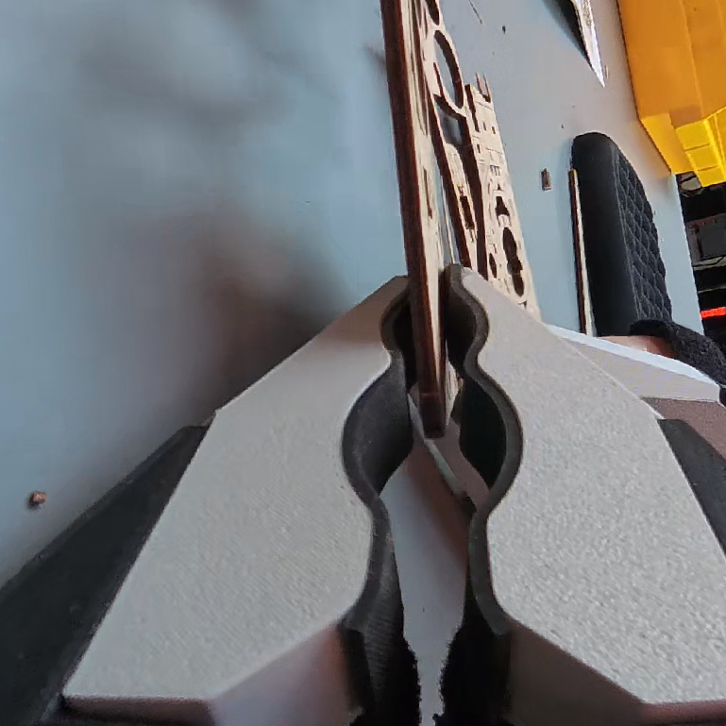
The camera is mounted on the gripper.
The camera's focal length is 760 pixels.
What distance separates pixel (618, 117) from the camera? A rough figure will do.
51 cm
I need to know which of pixel (194, 696) and pixel (226, 11) is farther from the camera.
pixel (226, 11)
How far is pixel (367, 723) from where the picture was taken? A rough figure will do.
13 cm
how far away is pixel (142, 191) from the camera in this shot
A rough figure will do.
11 cm
